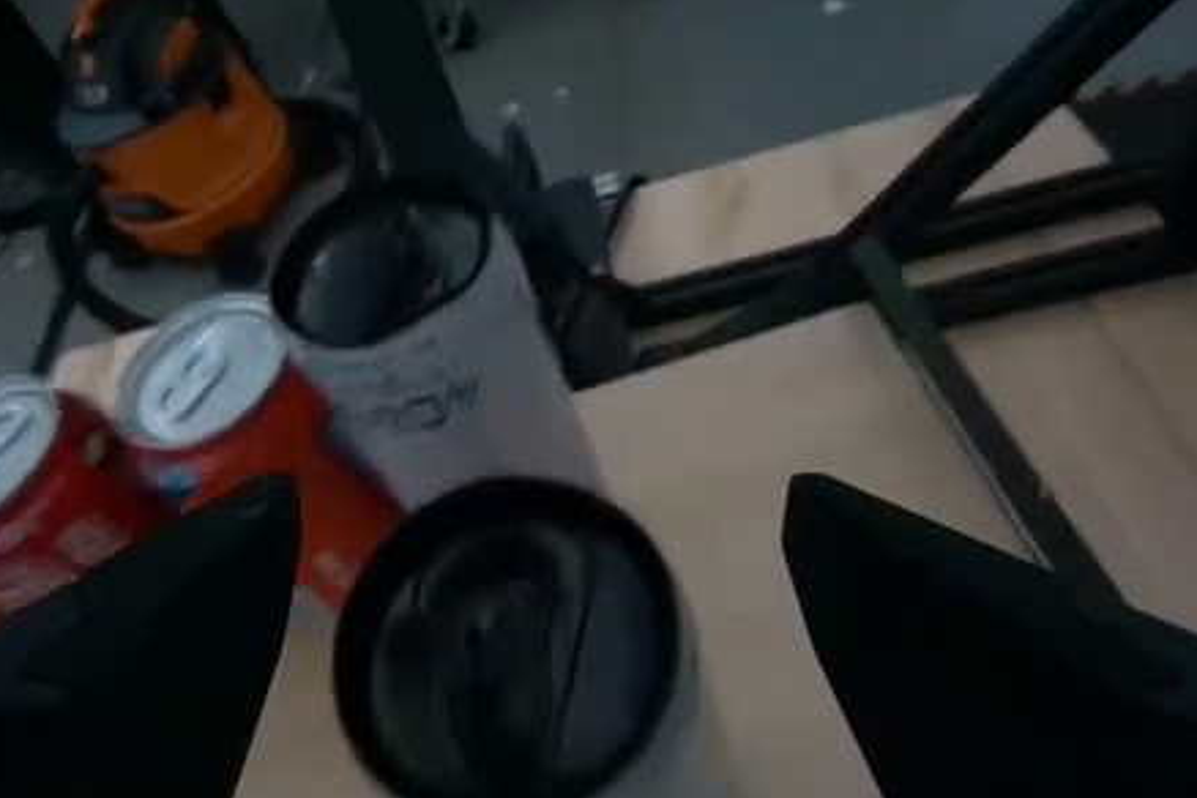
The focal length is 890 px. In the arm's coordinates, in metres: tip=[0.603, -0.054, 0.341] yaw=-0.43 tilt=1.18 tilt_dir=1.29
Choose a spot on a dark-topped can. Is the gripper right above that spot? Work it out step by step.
Dark-topped can: pixel (506, 659)
Spot straight below the gripper: (622, 661)
Gap right in the image ≈ -0.017 m
Gap up in the image ≈ 0.002 m
Image right, in the arm's axes = (cos(yaw), sin(yaw)) = (cos(-0.43), sin(-0.43)) = (0.909, -0.417)
Image up, in the arm's axes = (-sin(yaw), cos(yaw)) = (0.417, 0.909)
Move = gap right × image right + gap up × image up = -0.017 × (0.909, -0.417) + 0.002 × (0.417, 0.909) = (-0.015, 0.009) m
Goal = tip + move = (0.603, -0.054) + (-0.015, 0.009) = (0.588, -0.045) m
Length of the move = √((-0.015)² + 0.009²) = 0.017 m
Lined up (within 0.02 m)? 0.017 < 0.02, so yes
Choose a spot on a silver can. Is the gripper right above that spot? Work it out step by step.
Silver can: pixel (411, 342)
Spot straight below the gripper: (622, 661)
Gap right in the image ≈ -0.033 m
Gap up in the image ≈ 0.070 m
Image right, in the arm's axes = (cos(yaw), sin(yaw)) = (cos(-0.43), sin(-0.43)) = (0.909, -0.417)
Image up, in the arm's axes = (-sin(yaw), cos(yaw)) = (0.417, 0.909)
Move = gap right × image right + gap up × image up = -0.033 × (0.909, -0.417) + 0.070 × (0.417, 0.909) = (-0.001, 0.077) m
Goal = tip + move = (0.603, -0.054) + (-0.001, 0.077) = (0.602, 0.023) m
Length of the move = √((-0.001)² + 0.077²) = 0.077 m
Lined up (within 0.02 m)? 0.077 ≥ 0.02, so no
